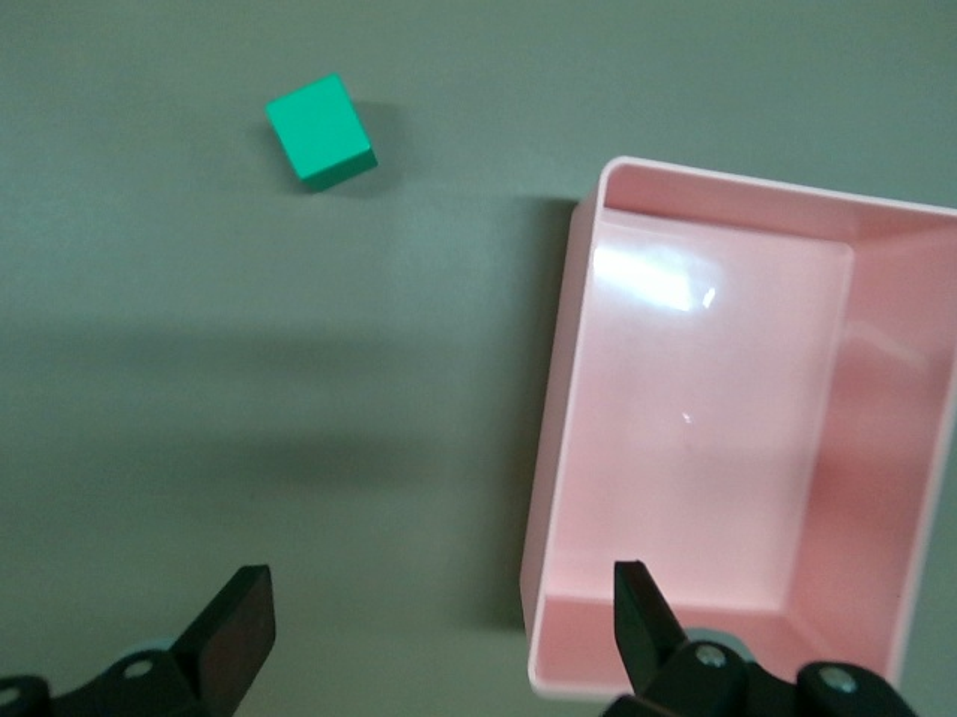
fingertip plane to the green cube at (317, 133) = 0.209 meters
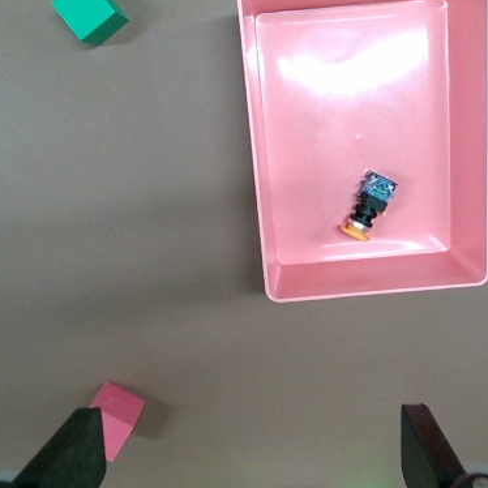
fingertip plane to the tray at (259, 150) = 0.386 meters
